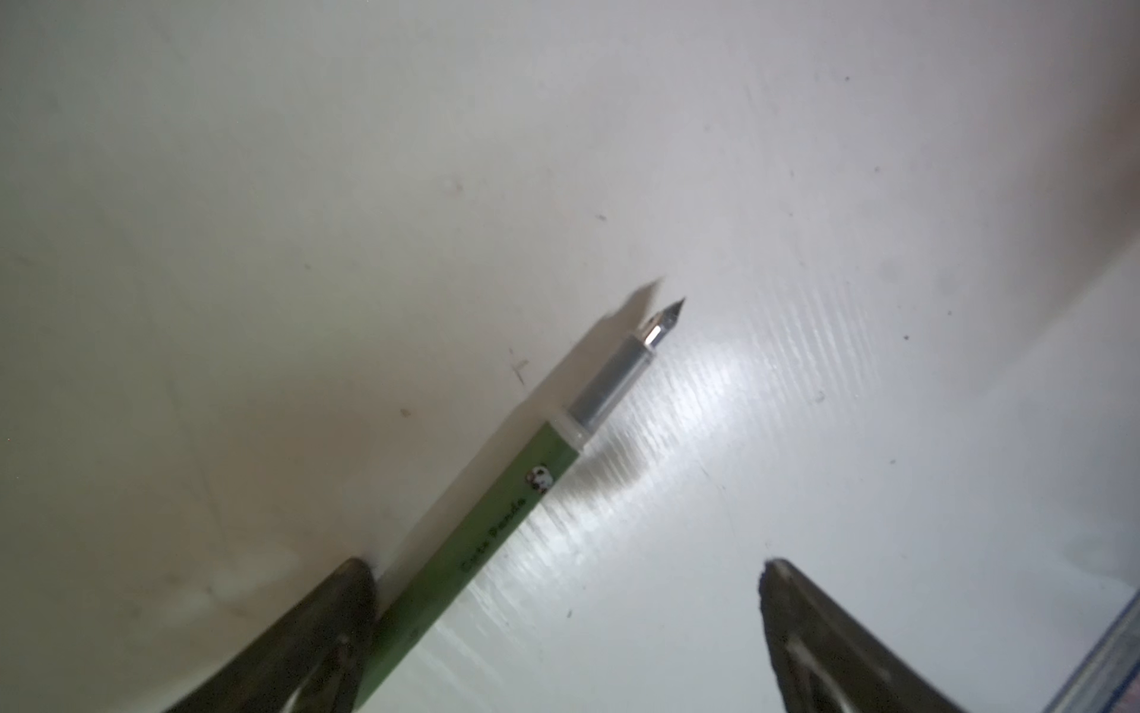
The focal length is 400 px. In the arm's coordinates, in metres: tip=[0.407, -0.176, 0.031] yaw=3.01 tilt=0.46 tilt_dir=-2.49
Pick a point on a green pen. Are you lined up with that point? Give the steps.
Green pen: at (544, 458)
Spot straight below the gripper: (543, 540)
Gap right in the image ≈ -0.003 m
Gap up in the image ≈ 0.027 m
Image right, in the arm's axes = (cos(yaw), sin(yaw)) = (cos(3.01), sin(3.01)) = (-0.991, 0.131)
Image up, in the arm's axes = (-sin(yaw), cos(yaw)) = (-0.131, -0.991)
Move = gap right × image right + gap up × image up = -0.003 × (-0.991, 0.131) + 0.027 × (-0.131, -0.991) = (-0.001, -0.027) m
Target = tip + move = (0.407, -0.176) + (-0.001, -0.027) = (0.406, -0.203) m
Length of the move = √((-0.001)² + (-0.027)²) = 0.027 m
Lined up (within 0.02 m)? 0.027 ≥ 0.02, so no
